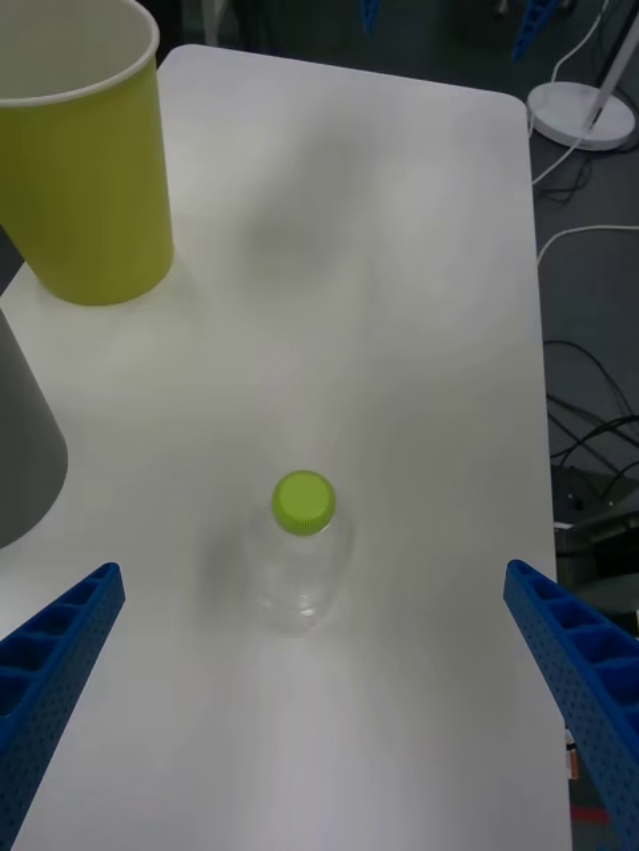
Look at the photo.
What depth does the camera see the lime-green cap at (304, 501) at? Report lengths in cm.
25.1 cm
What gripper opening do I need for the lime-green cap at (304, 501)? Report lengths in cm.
3.0 cm
